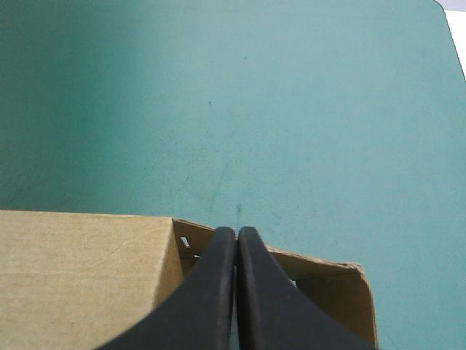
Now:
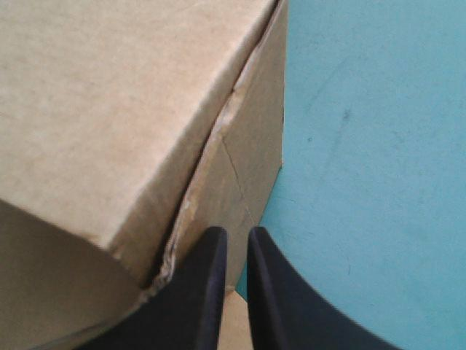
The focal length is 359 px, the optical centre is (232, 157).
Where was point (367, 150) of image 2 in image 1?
[259, 232]
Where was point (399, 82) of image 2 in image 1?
[267, 174]
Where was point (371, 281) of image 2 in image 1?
hidden
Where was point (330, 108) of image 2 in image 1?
[226, 206]
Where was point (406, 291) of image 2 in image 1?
hidden
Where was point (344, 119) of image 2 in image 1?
[238, 212]
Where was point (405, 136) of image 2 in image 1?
[281, 214]
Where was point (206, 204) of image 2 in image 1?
out of view
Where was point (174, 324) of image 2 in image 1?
on the gripper
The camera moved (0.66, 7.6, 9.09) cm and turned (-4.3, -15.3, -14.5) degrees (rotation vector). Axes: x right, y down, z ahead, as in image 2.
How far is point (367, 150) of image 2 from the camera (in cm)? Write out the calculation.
Same point in image 1: (259, 232)
Lens distortion: small
With the camera's turn undone = (259, 232) rotated by (4.3, 15.3, 14.5) degrees = (340, 224)
Disparity in y = 224 − 150 = 74 px
Pixels from centre = 224 − 157 = 67 px
Depth = (focal length × move down − pixels from centre × move ahead) ÷ disparity = (359 × 7.6 − 67 × 9.09) ÷ 74 = (2728.4 − 609.03) ÷ 74 = 2119.37 ÷ 74 = 28.6 cm
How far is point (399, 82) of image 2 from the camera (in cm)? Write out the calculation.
Same point in image 1: (267, 174)
Lens distortion: small
With the camera's turn undone = (267, 174) rotated by (4.3, 15.3, 14.5) degrees = (365, 169)
Disparity in y = 169 − 82 = 87 px
Pixels from centre = 169 − 157 = 12 px
Depth = (focal length × move down − pixels from centre × move ahead) ÷ disparity = (359 × 7.6 − 12 × 9.09) ÷ 87 = (2728.4 − 109.08) ÷ 87 = 2619.32 ÷ 87 = 30.1 cm
